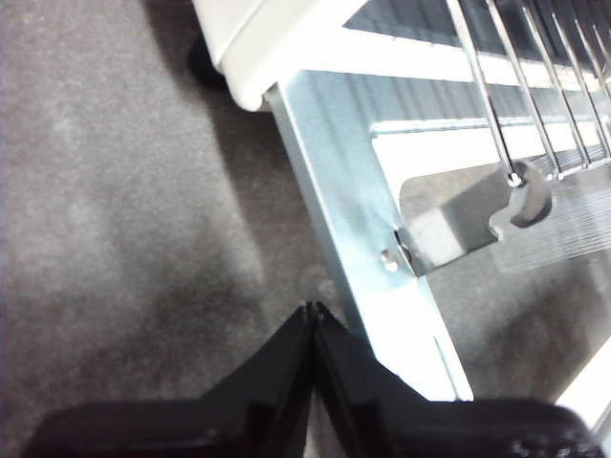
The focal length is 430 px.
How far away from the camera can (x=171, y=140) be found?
0.15 metres

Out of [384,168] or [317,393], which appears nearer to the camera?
[317,393]

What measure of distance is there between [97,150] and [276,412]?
4.01 inches

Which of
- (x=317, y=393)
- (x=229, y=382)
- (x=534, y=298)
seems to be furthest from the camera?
(x=534, y=298)

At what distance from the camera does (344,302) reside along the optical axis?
0.389 ft

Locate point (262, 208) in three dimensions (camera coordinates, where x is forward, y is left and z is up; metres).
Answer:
(0.166, 0.016, 0.008)

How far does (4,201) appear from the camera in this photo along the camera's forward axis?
0.386 ft

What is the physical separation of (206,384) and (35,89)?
102mm

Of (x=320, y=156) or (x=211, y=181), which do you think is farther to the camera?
(x=211, y=181)

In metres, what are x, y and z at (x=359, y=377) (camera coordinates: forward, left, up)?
(0.086, -0.011, -0.029)

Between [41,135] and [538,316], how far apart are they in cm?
26.3

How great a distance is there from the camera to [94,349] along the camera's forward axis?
0.392 ft

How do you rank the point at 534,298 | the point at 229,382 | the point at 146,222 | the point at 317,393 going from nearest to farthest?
the point at 229,382 < the point at 317,393 < the point at 146,222 < the point at 534,298

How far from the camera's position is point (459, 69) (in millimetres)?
188

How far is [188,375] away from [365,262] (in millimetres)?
64

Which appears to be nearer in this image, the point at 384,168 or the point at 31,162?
the point at 31,162

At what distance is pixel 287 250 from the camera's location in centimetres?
16.7

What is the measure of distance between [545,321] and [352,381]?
22.3cm

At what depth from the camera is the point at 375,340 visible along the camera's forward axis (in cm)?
11.5

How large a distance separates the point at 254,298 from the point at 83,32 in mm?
106

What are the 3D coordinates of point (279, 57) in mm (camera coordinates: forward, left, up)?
(110, 6, 43)

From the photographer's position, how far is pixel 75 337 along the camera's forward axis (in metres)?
0.12

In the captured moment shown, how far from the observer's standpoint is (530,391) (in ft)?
0.74
